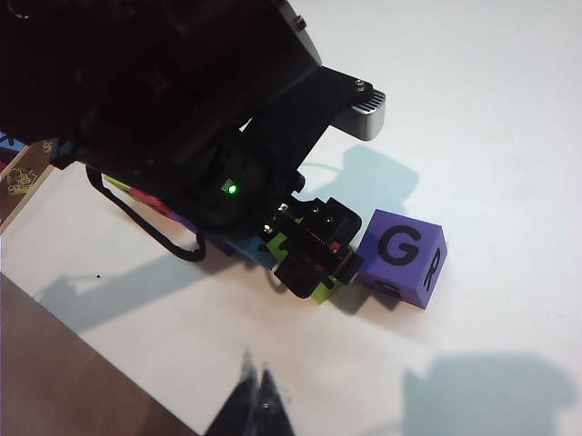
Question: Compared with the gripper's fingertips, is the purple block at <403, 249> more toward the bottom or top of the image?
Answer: Top.

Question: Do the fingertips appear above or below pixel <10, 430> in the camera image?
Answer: Above.

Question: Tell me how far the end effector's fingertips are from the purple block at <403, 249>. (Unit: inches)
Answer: Roughly 8.4 inches.

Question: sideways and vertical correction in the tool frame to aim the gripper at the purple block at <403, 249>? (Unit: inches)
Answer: Right 3.2 inches, then down 3.6 inches.

